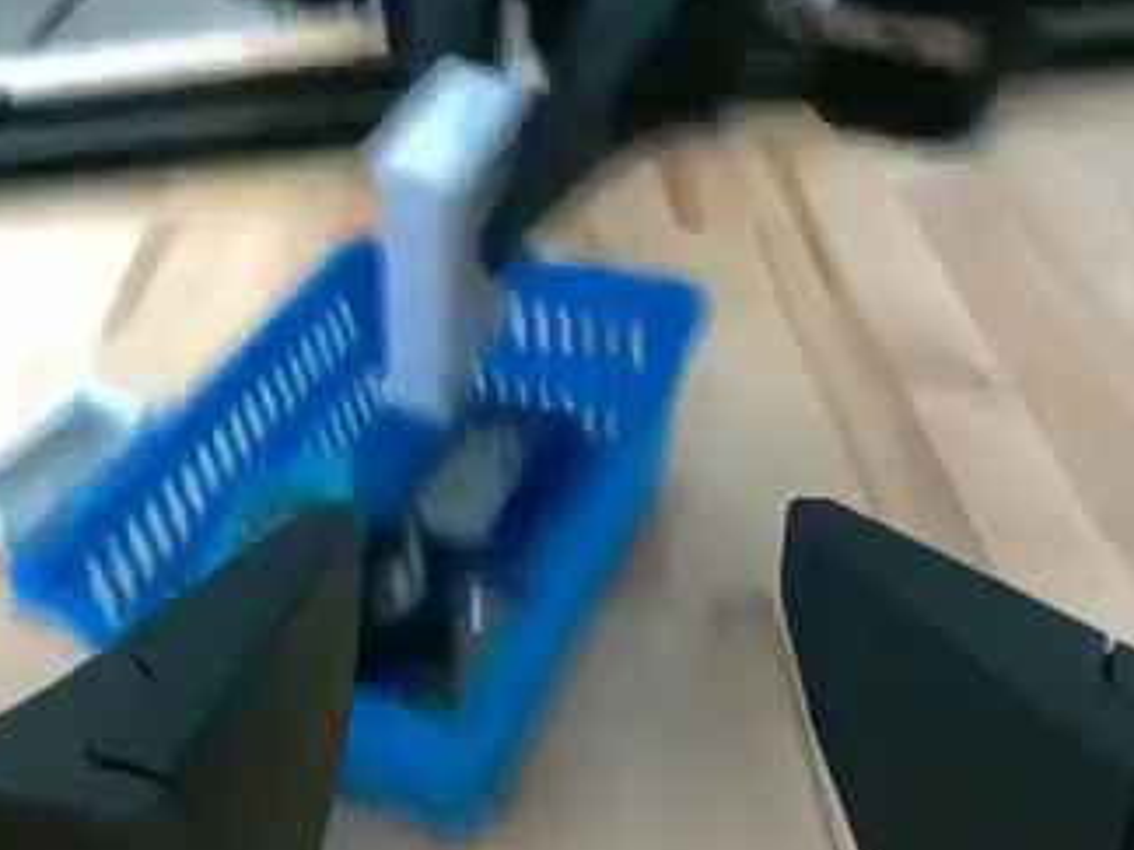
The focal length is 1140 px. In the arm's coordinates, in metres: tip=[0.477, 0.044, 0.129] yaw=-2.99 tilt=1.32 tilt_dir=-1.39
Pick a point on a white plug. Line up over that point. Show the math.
White plug: at (446, 134)
Where the gripper would land: below the image
Gap right in the image ~ -0.017 m
Gap up in the image ~ 0.107 m
Image right, in the arm's axes = (cos(yaw), sin(yaw)) = (cos(-2.99), sin(-2.99)) = (-0.989, -0.151)
Image up, in the arm's axes = (-sin(yaw), cos(yaw)) = (0.151, -0.989)
Move = gap right * image right + gap up * image up = -0.017 * (-0.989, -0.151) + 0.107 * (0.151, -0.989) = (0.033, -0.103) m
Goal = tip + move = (0.477, 0.044) + (0.033, -0.103) = (0.510, -0.059) m
Length of the move = sqrt(0.033**2 + (-0.103)**2) = 0.108 m
Lined up already (within 0.02 m)? 0.108 >= 0.02, so no
